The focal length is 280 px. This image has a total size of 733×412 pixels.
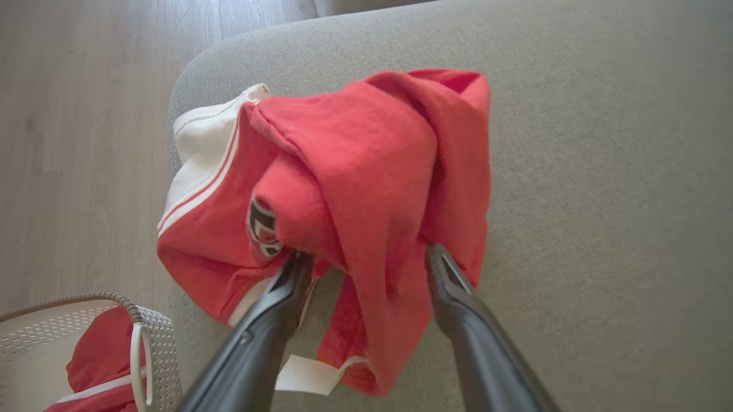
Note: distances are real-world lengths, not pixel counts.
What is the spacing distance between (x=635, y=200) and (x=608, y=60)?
7.13 inches

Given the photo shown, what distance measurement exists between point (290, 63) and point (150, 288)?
1.652 ft

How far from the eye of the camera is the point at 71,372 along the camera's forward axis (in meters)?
0.386

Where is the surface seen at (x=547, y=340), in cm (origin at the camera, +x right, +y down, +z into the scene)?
(12.6, 9.3, 19.4)

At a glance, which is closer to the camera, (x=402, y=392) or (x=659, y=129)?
(x=402, y=392)

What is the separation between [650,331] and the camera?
0.661 feet

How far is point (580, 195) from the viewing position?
0.794 feet

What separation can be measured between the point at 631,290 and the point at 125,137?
929 mm

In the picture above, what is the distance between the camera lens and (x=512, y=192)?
23.9cm

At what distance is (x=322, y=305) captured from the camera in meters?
0.191

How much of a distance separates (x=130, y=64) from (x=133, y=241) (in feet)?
1.763

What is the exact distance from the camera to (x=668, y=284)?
217 mm

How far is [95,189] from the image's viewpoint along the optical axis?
0.608 meters

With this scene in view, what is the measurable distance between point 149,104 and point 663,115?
0.978 meters

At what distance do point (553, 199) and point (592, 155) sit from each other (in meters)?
0.072

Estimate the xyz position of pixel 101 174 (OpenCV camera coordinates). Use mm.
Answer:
(-593, -69, 624)

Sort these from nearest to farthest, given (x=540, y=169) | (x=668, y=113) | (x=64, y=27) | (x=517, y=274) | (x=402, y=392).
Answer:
(x=402, y=392) → (x=517, y=274) → (x=540, y=169) → (x=668, y=113) → (x=64, y=27)

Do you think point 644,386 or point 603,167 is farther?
point 603,167

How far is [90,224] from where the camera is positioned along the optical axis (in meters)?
0.574

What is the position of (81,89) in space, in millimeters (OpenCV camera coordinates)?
(-752, -308, 724)

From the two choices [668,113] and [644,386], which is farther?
[668,113]

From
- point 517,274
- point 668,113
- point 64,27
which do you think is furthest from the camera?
point 64,27

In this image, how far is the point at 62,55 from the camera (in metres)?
0.774
